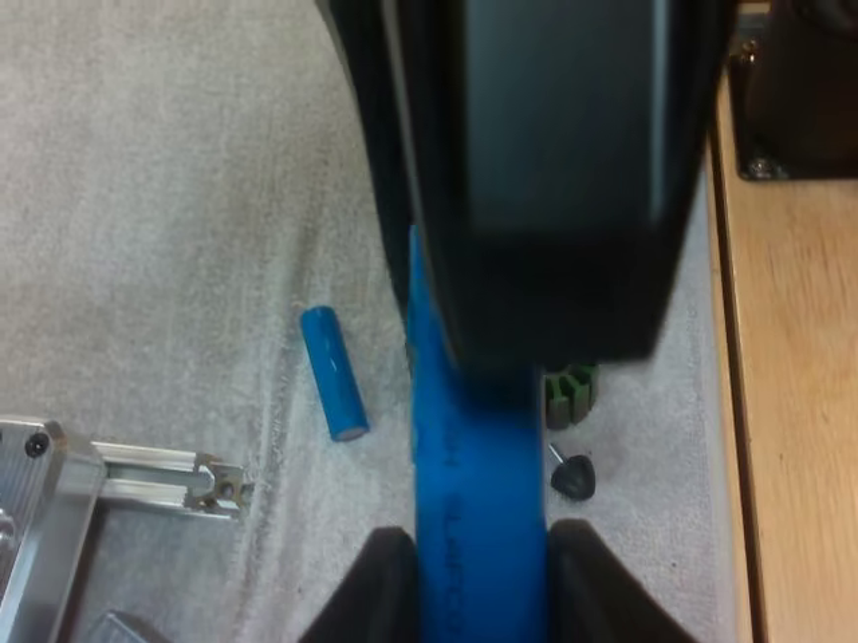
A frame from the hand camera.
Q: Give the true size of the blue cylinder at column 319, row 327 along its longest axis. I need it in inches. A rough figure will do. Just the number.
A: 3
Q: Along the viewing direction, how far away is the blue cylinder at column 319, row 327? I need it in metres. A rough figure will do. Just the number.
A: 0.39
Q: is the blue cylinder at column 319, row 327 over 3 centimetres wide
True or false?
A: False.
